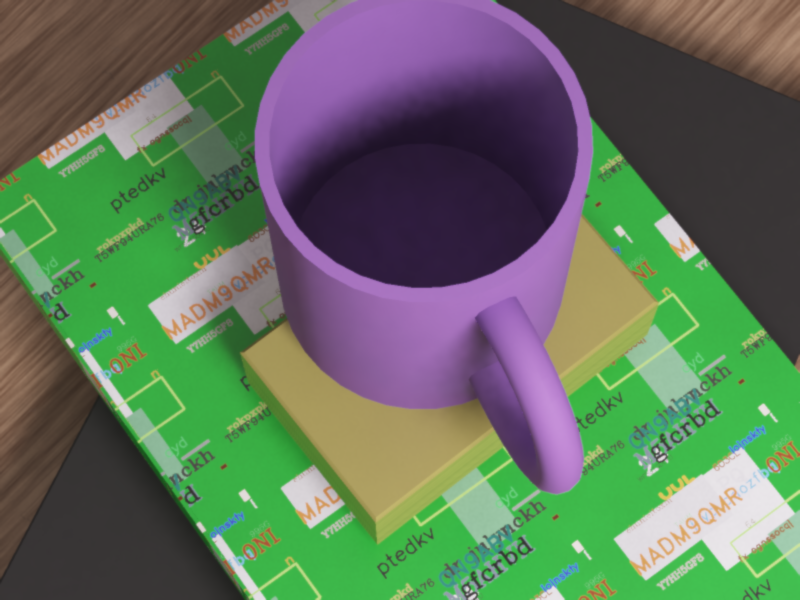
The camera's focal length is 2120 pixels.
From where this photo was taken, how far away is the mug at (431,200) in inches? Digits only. 20.4
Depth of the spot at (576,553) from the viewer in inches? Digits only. 20.7
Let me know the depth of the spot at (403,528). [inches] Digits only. 20.8
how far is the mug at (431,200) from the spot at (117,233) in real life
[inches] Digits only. 3.4
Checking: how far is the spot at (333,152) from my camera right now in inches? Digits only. 20.0
